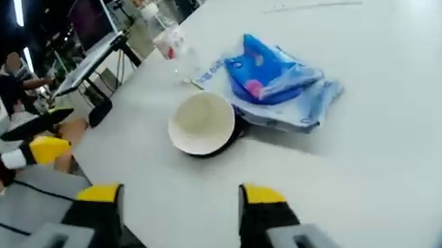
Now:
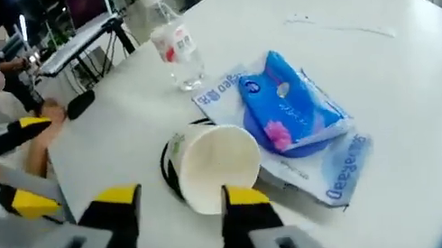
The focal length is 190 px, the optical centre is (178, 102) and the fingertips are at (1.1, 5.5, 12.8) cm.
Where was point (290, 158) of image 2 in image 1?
[270, 104]
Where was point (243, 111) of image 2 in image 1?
[230, 82]
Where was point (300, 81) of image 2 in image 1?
[270, 50]
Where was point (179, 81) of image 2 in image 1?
[181, 76]
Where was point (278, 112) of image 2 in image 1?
[256, 76]
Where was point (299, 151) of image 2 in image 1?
[275, 98]
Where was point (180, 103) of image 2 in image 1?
[184, 91]
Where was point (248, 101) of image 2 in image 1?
[234, 74]
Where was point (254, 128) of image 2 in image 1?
[240, 90]
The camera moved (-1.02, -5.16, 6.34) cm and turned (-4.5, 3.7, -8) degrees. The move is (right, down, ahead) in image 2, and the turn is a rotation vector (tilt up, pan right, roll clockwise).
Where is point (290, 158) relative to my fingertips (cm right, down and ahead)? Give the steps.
In image 1: (270, 104)
Lens distortion: too large to triangulate
Estimated depth ~ 15.0 cm
Right of the camera ~ 10.6 cm
Down from the camera ~ 5.2 cm
Offset = (right, down, depth) - fingertips = (10.6, 5.2, 15.0) - (1.1, 5.5, 12.8) = (9.5, -0.3, 2.2) cm
Is that point where the fingertips would close? no
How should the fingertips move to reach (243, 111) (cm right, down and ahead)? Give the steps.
In image 1: (230, 82)
Lens distortion: small
Corrected for the turn = (230, 82) rotated by (4.5, -3.7, 8) degrees = (221, 74)
Shift in y = 74 - 111 = -37 px
Pixels from centre = 74 - 102 = -28 px
Depth = (focal length * move down - pixels from centre * move ahead) / shift = (190 * (-5.16) - (-28) * 6.34) / (-37) = (-980.4 - (-177.52)) / (-37) = -802.88 / (-37) = 21.7 cm
Right of the camera ~ 7.7 cm
Down from the camera ~ 1.0 cm
Offset = (right, down, depth) - fingertips = (7.7, 1.0, 21.7) - (1.1, 5.5, 12.8) = (6.6, -4.5, 8.9) cm
Is that point where the fingertips would close? no
